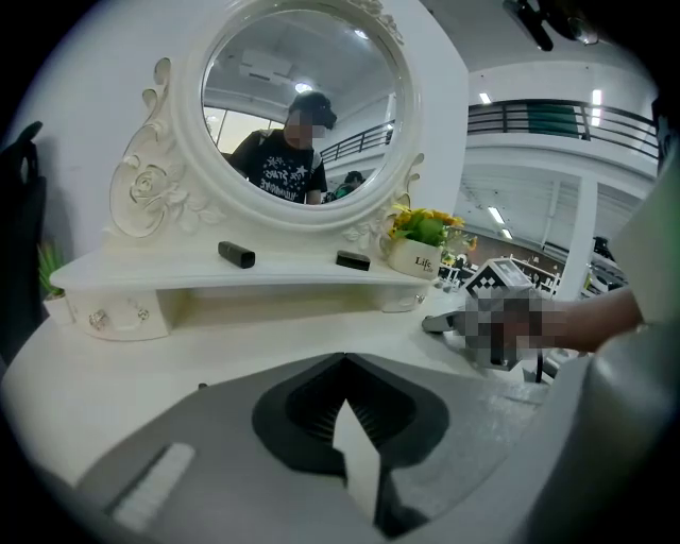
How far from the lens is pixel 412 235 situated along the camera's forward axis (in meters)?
0.337

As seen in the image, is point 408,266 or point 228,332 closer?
point 228,332

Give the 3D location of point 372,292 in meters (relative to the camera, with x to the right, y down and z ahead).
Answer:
(0.075, 0.048, 0.375)

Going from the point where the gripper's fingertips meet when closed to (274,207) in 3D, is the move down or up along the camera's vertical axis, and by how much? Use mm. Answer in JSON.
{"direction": "up", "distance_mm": 161}

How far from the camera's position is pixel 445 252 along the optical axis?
0.350 m

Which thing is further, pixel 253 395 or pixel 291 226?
pixel 291 226

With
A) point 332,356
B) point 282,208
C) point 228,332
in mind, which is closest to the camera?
point 332,356

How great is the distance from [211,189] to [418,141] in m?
0.482

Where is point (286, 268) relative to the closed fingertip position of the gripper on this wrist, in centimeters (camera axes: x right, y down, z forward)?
(-8.7, -6.0, 11.2)

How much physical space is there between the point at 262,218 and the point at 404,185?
1.135ft

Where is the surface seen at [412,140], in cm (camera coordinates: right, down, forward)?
(18.5, -34.2, 32.4)

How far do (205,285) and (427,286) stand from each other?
415mm

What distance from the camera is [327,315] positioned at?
0.293 meters

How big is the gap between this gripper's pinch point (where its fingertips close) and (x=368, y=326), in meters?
0.189

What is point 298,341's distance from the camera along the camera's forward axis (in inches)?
8.41

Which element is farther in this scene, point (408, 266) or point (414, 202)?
point (414, 202)

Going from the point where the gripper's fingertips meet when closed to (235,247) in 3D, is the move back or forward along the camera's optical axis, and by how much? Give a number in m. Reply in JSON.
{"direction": "forward", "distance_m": 0.082}

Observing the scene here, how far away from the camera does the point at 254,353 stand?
0.172 metres

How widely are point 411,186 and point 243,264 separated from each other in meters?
0.434

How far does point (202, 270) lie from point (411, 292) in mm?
384

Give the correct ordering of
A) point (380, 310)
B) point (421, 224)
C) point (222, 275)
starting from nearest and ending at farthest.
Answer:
point (222, 275) < point (421, 224) < point (380, 310)

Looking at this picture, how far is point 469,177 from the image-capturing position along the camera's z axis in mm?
2431

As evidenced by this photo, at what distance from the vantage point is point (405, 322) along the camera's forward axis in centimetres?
32.7

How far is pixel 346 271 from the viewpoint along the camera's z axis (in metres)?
0.272

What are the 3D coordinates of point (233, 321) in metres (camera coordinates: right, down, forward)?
(-0.163, 0.074, 0.210)

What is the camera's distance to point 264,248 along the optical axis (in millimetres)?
273

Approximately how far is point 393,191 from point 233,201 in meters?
0.341
